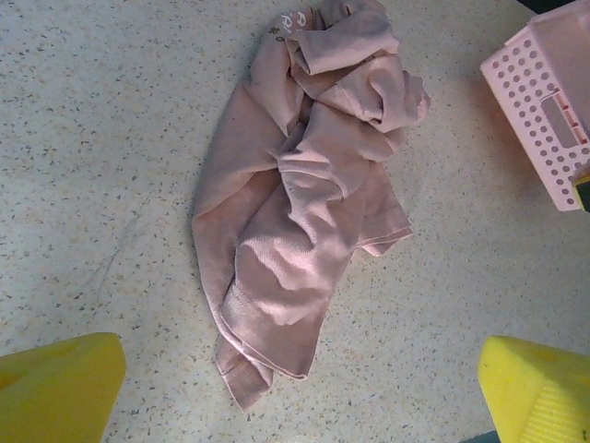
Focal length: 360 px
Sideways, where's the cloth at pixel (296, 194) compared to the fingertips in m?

0.004 m left

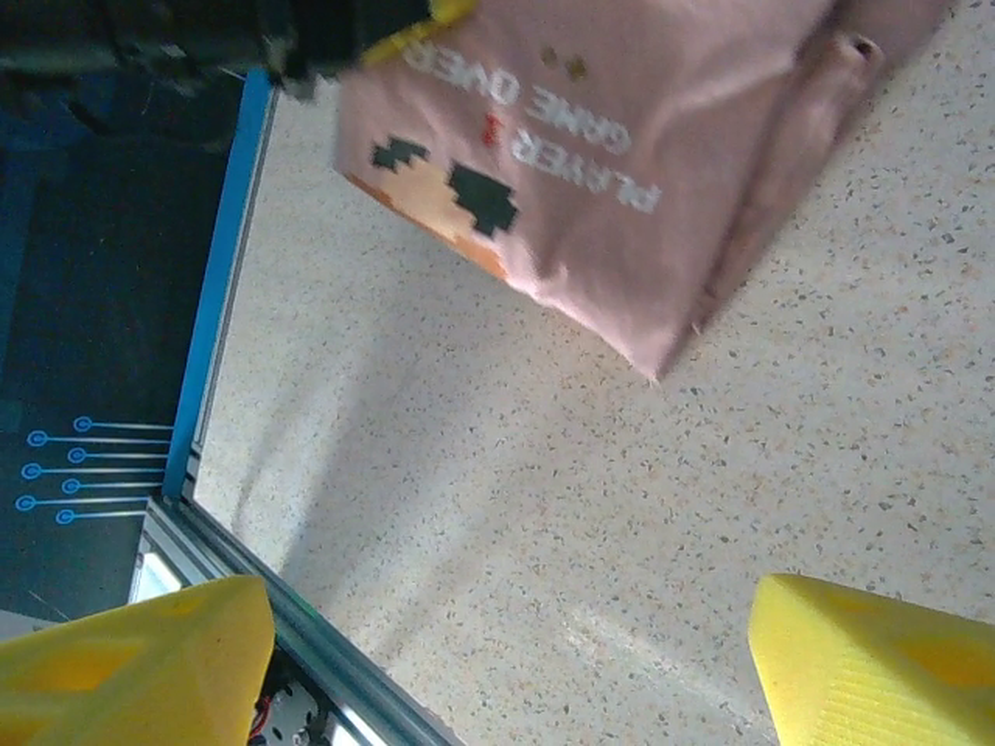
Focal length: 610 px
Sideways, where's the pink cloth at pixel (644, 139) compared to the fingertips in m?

0.066 m right

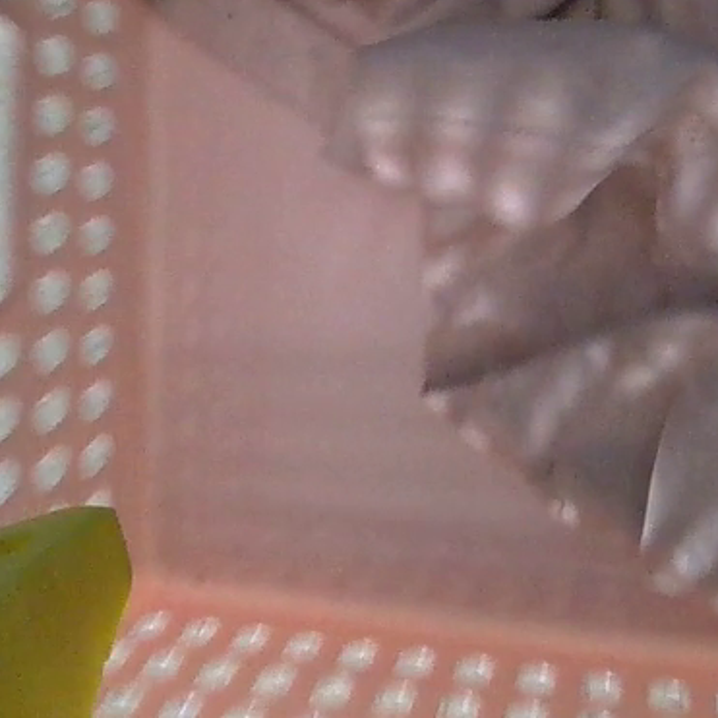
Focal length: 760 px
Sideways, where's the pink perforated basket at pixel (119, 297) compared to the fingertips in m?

0.098 m left

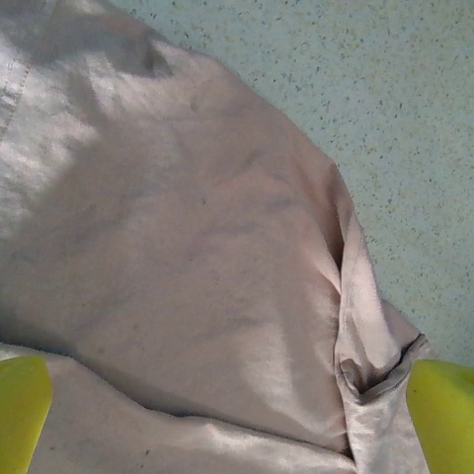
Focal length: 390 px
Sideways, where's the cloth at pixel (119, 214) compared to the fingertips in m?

0.061 m left

